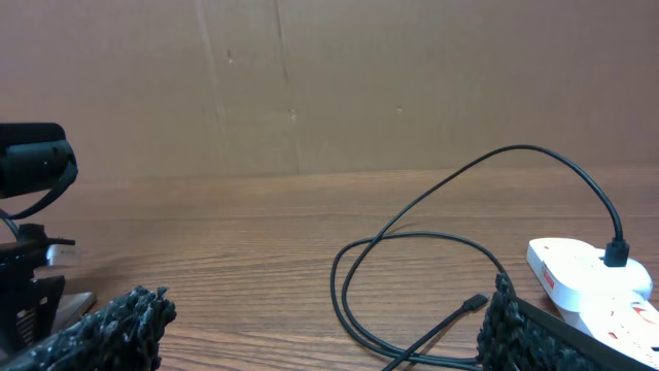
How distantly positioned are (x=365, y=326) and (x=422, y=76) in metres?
0.415

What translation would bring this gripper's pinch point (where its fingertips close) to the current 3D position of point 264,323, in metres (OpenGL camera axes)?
(-0.062, -0.102, -0.235)

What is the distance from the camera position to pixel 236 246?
0.455 m

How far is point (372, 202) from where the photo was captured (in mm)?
524

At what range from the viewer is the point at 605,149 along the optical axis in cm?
55.7

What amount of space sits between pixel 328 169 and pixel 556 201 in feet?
1.222

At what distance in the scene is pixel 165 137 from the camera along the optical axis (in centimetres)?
67.9

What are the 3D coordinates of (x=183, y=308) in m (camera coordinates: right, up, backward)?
(-0.155, -0.135, -0.359)

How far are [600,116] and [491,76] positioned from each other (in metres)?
0.190

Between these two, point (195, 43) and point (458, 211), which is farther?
point (195, 43)

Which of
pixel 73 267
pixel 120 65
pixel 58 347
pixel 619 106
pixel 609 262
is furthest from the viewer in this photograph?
pixel 120 65

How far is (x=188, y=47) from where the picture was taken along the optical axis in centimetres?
59.7

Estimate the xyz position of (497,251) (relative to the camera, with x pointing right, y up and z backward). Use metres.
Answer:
(0.199, -0.079, -0.385)

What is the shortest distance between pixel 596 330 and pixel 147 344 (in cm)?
31.3

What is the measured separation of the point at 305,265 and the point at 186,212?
0.873 feet

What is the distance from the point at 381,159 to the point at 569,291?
396 mm

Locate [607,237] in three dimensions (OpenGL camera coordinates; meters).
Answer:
(0.328, -0.062, -0.387)

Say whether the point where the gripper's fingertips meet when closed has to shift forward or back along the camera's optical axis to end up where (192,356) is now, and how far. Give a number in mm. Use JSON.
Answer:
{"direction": "forward", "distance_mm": 209}

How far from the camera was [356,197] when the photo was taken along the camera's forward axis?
54.4 cm

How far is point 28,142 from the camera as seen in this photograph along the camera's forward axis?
0.306m

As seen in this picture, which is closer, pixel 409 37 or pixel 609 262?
pixel 609 262

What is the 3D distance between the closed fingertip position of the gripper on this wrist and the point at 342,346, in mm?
229

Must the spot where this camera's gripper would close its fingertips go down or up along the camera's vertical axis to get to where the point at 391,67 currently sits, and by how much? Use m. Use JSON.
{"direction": "up", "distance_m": 0.230}

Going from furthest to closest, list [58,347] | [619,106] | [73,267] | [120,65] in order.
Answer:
[120,65]
[619,106]
[73,267]
[58,347]

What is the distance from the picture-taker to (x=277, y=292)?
1.203 ft

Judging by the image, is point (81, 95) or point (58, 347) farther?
point (81, 95)

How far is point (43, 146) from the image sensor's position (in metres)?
0.315
